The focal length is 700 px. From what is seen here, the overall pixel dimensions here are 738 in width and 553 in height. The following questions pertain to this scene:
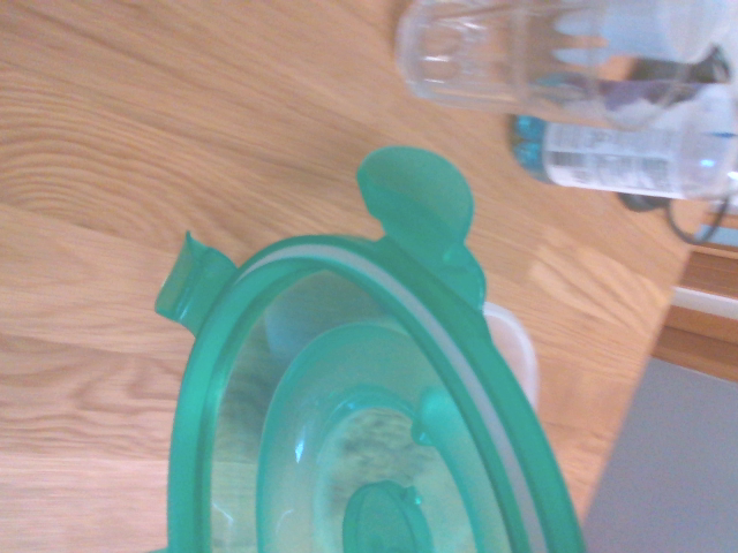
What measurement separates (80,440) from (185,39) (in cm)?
19.7

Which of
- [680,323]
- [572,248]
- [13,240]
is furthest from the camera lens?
[680,323]

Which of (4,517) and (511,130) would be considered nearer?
(4,517)

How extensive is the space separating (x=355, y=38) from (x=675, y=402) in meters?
1.97

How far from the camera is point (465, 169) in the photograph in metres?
0.45

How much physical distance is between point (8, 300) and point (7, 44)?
106 millimetres

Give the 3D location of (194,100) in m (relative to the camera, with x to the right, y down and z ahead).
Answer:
(-0.084, -0.081, 0.335)

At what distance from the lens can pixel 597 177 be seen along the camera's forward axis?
0.43 metres

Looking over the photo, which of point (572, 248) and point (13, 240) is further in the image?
point (572, 248)

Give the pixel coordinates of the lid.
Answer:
(381, 438)

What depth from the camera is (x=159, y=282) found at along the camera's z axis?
0.34m

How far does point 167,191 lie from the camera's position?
33.7cm

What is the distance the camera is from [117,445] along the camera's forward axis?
353mm

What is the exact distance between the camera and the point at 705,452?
1.94m

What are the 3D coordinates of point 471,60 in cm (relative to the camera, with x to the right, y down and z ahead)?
(5.0, -10.6, 35.4)

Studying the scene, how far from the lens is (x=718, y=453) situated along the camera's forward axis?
6.313 ft

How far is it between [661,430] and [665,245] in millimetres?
1588

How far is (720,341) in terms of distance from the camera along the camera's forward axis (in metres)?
2.04
